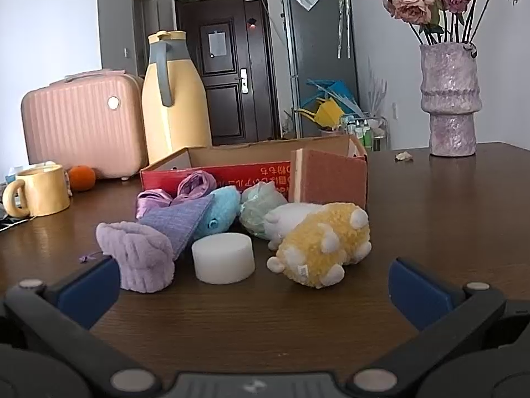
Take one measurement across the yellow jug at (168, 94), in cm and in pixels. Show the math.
True span ≈ 13.1 cm
Opposite edges: (142, 98), (204, 91)
Span in the image = sqrt((204 - 142)^2 + (98 - 91)^2) = 62 px
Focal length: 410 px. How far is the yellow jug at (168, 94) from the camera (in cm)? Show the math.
Distance = focal length * true span / span in the image = 410 * 13.1 / 62 = 86.6 cm
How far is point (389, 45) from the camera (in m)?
2.146
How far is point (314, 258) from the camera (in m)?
0.336
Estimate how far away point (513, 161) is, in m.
0.695
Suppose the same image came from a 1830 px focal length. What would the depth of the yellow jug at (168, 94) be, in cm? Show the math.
Distance = focal length * true span / span in the image = 1830 * 13.1 / 62 = 386.7 cm
